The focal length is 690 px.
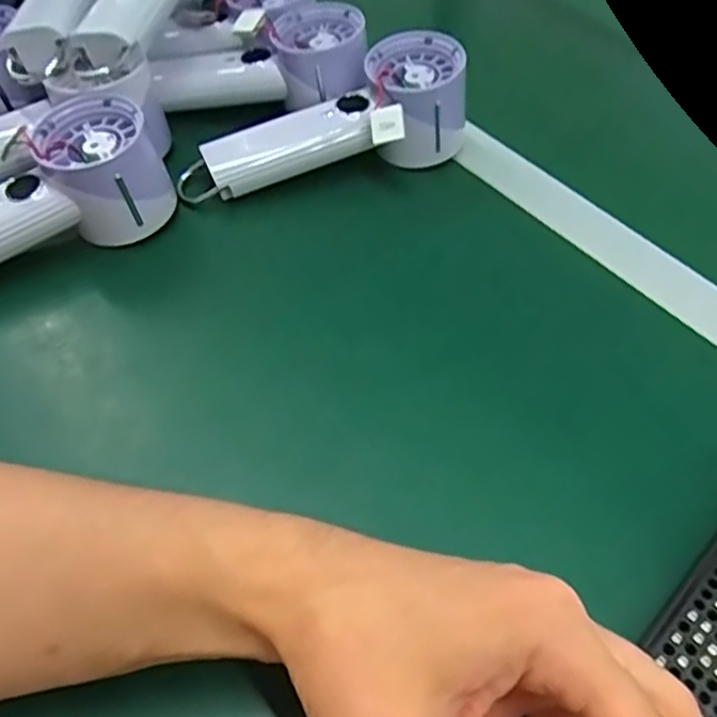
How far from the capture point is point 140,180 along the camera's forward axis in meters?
0.37

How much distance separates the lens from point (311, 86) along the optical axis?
443mm

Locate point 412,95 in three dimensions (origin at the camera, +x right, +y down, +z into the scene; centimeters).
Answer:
(3.2, -15.7, 40.8)

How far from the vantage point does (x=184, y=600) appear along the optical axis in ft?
0.70

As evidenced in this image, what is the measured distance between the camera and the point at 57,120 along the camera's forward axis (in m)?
0.38

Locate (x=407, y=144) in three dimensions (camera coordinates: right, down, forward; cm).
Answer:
(3.0, -13.4, 43.0)

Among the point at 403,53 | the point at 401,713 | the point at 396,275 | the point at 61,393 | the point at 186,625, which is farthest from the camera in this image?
the point at 403,53

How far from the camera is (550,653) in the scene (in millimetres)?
192

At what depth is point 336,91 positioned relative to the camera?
0.45 metres

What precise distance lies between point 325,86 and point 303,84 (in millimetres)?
15

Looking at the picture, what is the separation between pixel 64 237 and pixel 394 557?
0.29 metres

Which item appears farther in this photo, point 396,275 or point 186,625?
point 396,275

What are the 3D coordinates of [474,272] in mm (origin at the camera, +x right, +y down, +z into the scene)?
(67, -50, 398)

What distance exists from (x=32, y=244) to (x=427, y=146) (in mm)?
243

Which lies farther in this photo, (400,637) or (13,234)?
(13,234)

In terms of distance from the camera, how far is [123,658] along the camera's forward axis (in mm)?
227

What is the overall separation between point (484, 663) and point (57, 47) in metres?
0.39

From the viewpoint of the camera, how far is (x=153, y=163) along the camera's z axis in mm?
382

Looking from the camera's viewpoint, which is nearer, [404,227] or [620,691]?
[620,691]

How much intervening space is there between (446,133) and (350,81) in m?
0.07

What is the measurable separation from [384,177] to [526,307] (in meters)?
0.13

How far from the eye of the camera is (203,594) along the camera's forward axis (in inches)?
8.42

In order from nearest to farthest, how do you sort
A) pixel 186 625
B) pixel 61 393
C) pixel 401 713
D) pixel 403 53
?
pixel 401 713, pixel 186 625, pixel 61 393, pixel 403 53
